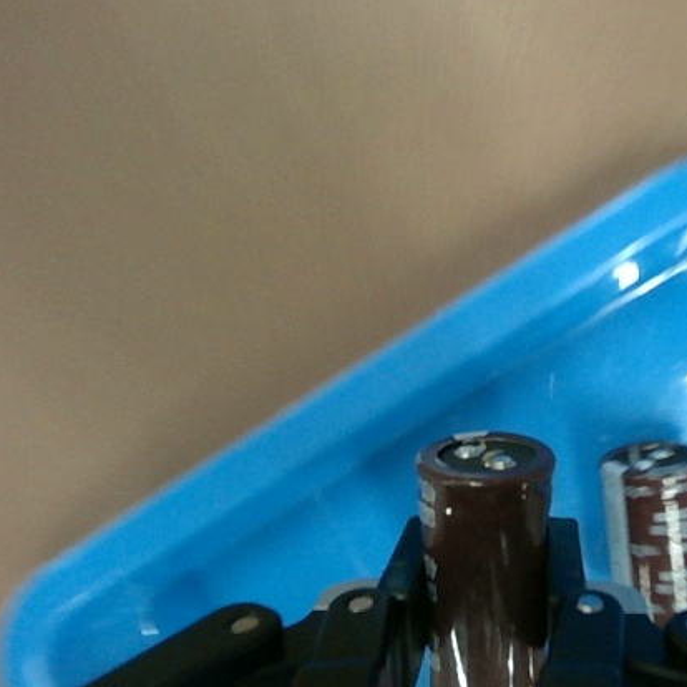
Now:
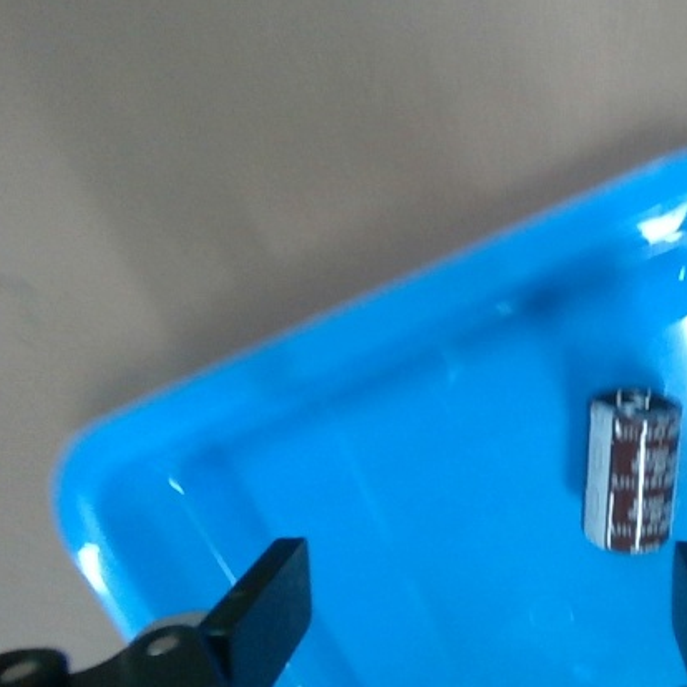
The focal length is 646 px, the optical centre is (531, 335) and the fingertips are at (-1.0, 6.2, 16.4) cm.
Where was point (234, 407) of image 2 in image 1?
[213, 522]
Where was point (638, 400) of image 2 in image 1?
[657, 455]
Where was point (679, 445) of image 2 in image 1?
out of view
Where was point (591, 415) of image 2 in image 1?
[602, 479]
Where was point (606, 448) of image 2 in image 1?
[621, 513]
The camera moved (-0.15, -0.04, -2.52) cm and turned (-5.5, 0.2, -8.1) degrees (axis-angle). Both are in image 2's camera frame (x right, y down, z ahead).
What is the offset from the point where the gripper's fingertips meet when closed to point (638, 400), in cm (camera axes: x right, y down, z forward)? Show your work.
Match in image 1: (657, 455)
Lens distortion: small
Without the rotation = (657, 455) rotated by (5.5, -0.2, 8.1) degrees = (639, 408)
Parallax in y = 408 - 400 = 8 px, too small to triangulate
Estimated depth ~ 21.1 cm
Right of the camera = (x - centre x) * depth / focal length = (638 - 531) * 21.1 / 646 = 3.5 cm
Down from the camera = (y - centre y) * depth / focal length = (400 - 335) * 21.1 / 646 = 2.1 cm
From the fingertips = (right, down, depth) - fingertips = (3.5, 2.1, 21.1) - (-1.0, 6.2, 16.4) = (4.5, -4.1, 4.7) cm
Between the fingers? no
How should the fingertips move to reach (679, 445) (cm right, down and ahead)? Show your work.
Match in image 1: out of view, so can't triangulate
Estimated depth ~ 22.2 cm
Right of the camera = (x - centre x) * depth / focal length = (679 - 531) * 22.2 / 646 = 5.1 cm
Down from the camera = (y - centre y) * depth / focal length = (445 - 335) * 22.2 / 646 = 3.8 cm
From the fingertips = (right, down, depth) - fingertips = (5.1, 3.8, 22.2) - (-1.0, 6.2, 16.4) = (6.1, -2.4, 5.8) cm
Between the fingers? no
